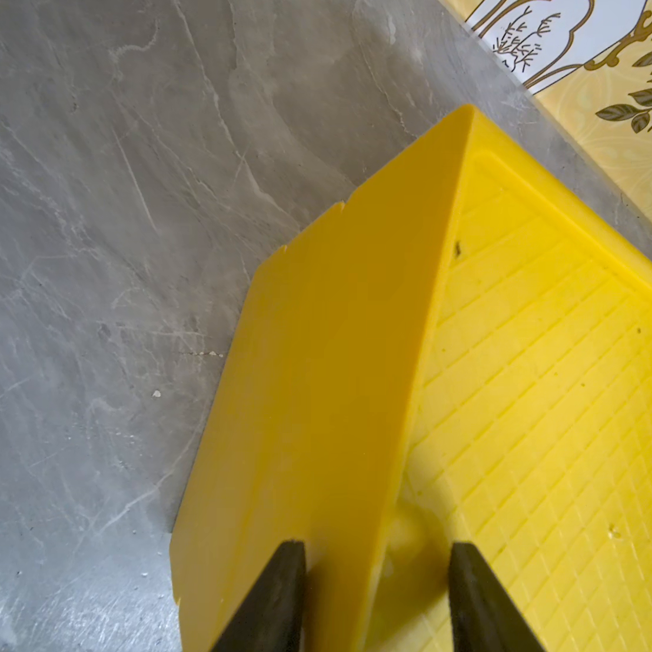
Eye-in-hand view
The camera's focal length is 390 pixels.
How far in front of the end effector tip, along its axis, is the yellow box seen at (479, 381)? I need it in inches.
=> 0.9 in.
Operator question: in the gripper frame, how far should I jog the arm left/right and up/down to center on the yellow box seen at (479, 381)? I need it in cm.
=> Right 2.8 cm / up 3.4 cm.
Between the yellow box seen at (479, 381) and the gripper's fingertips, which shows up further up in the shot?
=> The yellow box seen at (479, 381).
